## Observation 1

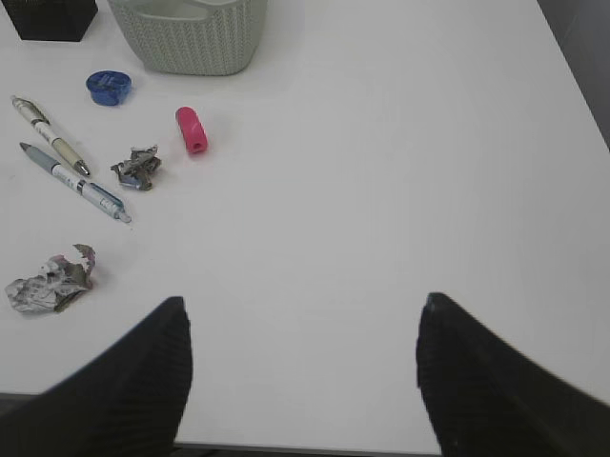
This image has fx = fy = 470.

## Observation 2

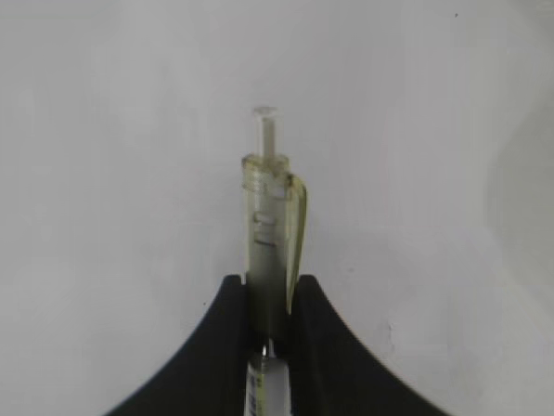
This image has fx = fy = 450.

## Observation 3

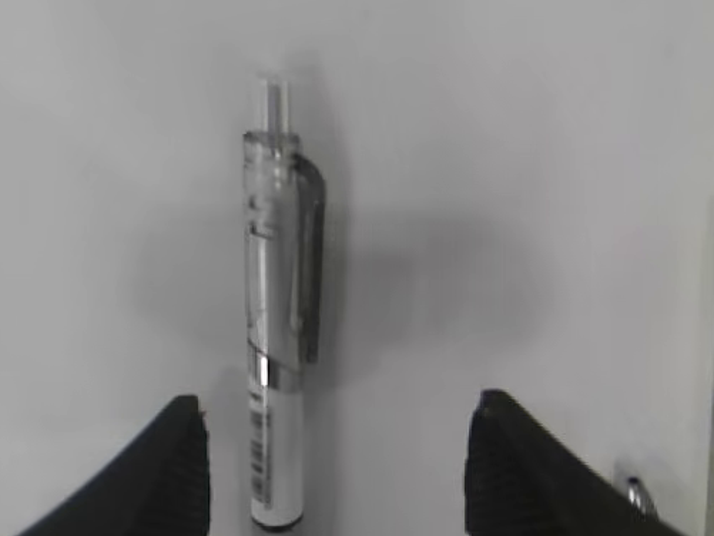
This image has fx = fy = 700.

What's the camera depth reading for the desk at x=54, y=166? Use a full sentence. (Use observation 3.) In camera coordinates, the desk at x=54, y=166 has a depth of 140 mm.
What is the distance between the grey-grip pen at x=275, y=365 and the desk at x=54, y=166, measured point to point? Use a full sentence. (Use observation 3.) The direct distance between the grey-grip pen at x=275, y=365 and the desk at x=54, y=166 works out to 60 mm.
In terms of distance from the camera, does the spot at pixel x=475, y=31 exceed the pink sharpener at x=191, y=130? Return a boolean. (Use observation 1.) true
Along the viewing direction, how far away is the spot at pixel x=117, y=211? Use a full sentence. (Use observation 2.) The spot at pixel x=117, y=211 is at a depth of 201 mm.
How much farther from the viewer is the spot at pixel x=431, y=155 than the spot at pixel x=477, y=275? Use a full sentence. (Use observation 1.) The additional distance from the camera to the spot at pixel x=431, y=155, beyond the spot at pixel x=477, y=275, is 78 mm.
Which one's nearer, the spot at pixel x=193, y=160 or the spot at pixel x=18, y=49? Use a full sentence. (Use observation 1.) In the comparison between the spot at pixel x=193, y=160 and the spot at pixel x=18, y=49, the closer to the camera is the spot at pixel x=193, y=160.
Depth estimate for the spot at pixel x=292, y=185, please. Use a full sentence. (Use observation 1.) Seen from the camera, the spot at pixel x=292, y=185 lies at a depth of 428 mm.
